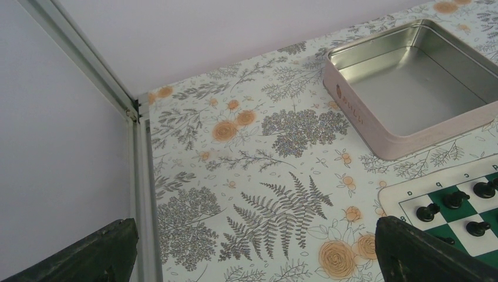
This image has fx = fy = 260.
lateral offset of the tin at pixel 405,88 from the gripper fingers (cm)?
Right 24.1 cm.
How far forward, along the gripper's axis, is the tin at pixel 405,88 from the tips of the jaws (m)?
0.330 m.
